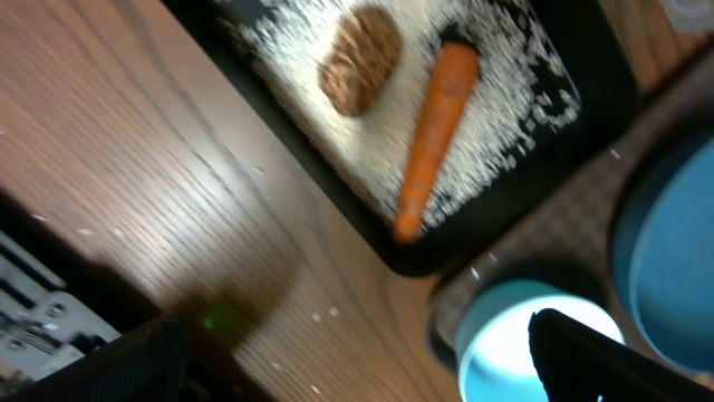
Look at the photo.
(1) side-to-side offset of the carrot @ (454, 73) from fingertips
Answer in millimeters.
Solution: From here, 55 mm right.
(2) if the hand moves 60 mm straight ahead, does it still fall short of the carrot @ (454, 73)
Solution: Yep
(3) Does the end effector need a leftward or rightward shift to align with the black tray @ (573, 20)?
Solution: Right, judging by the image.
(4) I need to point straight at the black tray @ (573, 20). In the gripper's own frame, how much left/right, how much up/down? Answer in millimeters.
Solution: It's 127 mm right and 75 mm up in the gripper's frame.
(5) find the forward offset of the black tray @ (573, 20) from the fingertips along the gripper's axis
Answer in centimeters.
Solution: 16.8 cm from the fingertips.
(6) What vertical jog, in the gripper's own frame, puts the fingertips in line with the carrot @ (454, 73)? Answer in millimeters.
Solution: The TCP, moving up or down in the gripper frame to center on the carrot @ (454, 73), needs to go 47 mm up.
